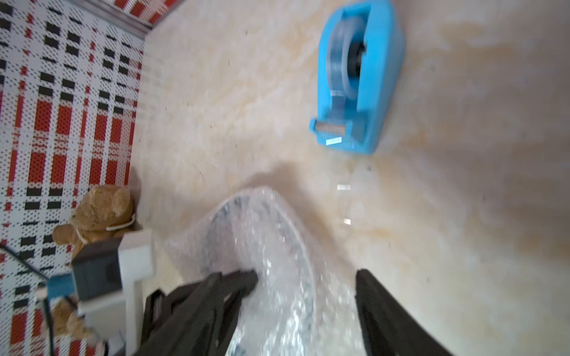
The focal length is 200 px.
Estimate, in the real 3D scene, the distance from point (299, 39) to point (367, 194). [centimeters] 17.9 cm
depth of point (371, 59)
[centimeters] 13.9 cm
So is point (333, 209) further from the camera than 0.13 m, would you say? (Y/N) Y
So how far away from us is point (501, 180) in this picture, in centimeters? 12.2 cm
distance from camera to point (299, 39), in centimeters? 22.9 cm
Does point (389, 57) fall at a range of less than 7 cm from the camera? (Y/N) N
